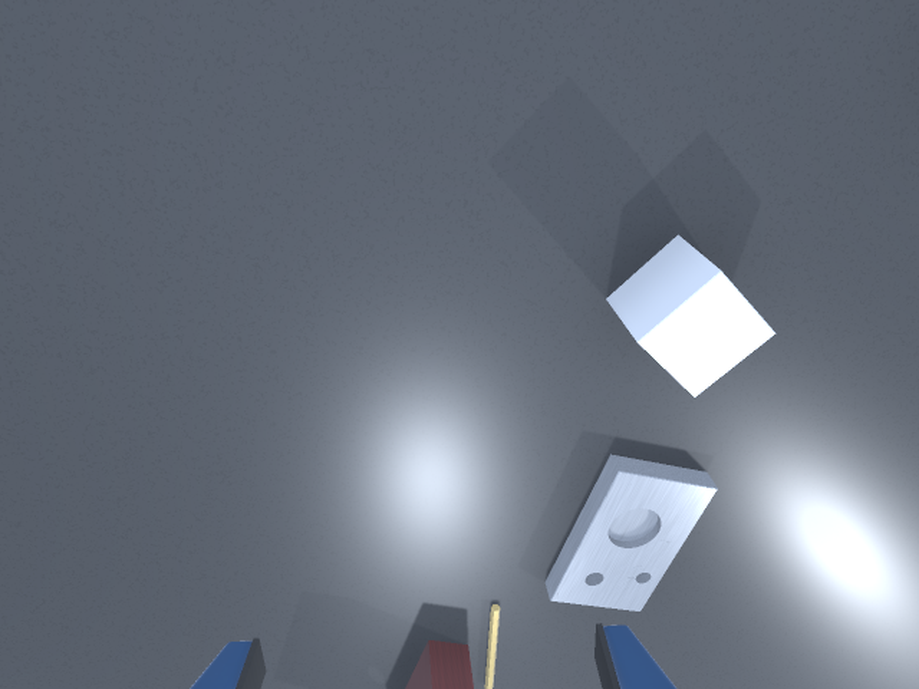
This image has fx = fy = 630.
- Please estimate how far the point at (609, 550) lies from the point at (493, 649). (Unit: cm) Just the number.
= 11.3
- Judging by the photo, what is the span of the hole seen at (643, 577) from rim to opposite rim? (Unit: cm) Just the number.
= 0.9
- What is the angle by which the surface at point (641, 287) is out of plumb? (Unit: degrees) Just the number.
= 0
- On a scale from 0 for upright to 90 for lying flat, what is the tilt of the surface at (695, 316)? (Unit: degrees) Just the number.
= 90
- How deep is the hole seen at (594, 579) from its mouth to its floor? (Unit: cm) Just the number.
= 0.7
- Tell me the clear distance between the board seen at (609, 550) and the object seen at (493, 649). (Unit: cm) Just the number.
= 3.2
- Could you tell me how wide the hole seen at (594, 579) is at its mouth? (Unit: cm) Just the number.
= 1.1
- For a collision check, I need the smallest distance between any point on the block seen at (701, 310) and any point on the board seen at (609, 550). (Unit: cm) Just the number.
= 6.7
